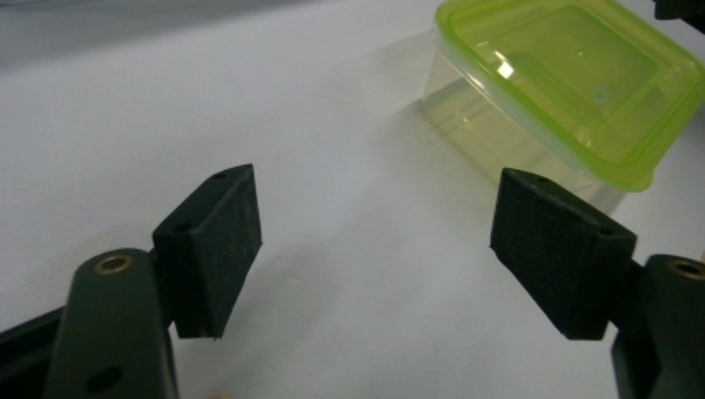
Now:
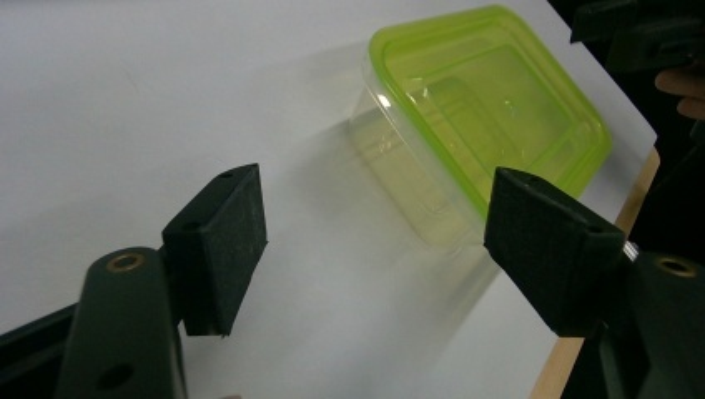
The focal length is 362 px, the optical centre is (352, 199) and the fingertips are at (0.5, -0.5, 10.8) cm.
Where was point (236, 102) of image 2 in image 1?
[315, 96]
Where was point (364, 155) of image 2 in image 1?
[441, 128]
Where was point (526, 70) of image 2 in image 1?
[597, 23]
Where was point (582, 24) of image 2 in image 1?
out of view
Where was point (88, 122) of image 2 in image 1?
[202, 122]
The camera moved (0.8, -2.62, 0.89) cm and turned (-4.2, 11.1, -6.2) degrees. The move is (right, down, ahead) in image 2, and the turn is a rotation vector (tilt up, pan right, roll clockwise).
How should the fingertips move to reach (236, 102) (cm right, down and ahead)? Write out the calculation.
Match in image 1: (315, 96)
Lens distortion: small
Corrected for the turn = (315, 96) rotated by (4.2, -11.1, 6.2) degrees = (254, 55)
Disparity in y = 55 − 102 = -47 px
Pixels from centre = 55 − 199 = -144 px
Depth = (focal length × move down − pixels from centre × move ahead) ÷ disparity = (362 × (-2.62) − (-144) × 0.89) ÷ (-47) = (-948.44 − (-128.16)) ÷ (-47) = -820.28 ÷ (-47) = 17.5 cm
Right of the camera = (x − centre x) × depth ÷ focal length = (236 − 352) × 17.5 ÷ 362 = -5.6 cm
Down from the camera = (y − centre y) × depth ÷ focal length = (102 − 199) × 17.5 ÷ 362 = -4.7 cm
Offset = (right, down, depth) − fingertips = (-5.6, -4.7, 17.5) − (0.5, -0.5, 10.8) = (-6.1, -4.2, 6.7) cm
Would closing now pinch that exact spot? no
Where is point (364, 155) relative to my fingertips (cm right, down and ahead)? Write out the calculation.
Match in image 1: (441, 128)
Lens distortion: small
Corrected for the turn = (441, 128) rotated by (4.2, -11.1, 6.2) degrees = (378, 109)
Disparity in y = 109 − 155 = -46 px
Pixels from centre = 109 − 199 = -90 px
Depth = (focal length × move down − pixels from centre × move ahead) ÷ disparity = (362 × (-2.62) − (-90) × 0.89) ÷ (-46) = (-948.44 − (-80.1)) ÷ (-46) = -868.34 ÷ (-46) = 18.9 cm
Right of the camera = (x − centre x) × depth ÷ focal length = (364 − 352) × 18.9 ÷ 362 = 0.6 cm
Down from the camera = (y − centre y) × depth ÷ focal length = (155 − 199) × 18.9 ÷ 362 = -2.3 cm
Offset = (right, down, depth) − fingertips = (0.6, -2.3, 18.9) − (0.5, -0.5, 10.8) = (0.1, -1.8, 8.1) cm
Would closing now pinch that exact spot? no
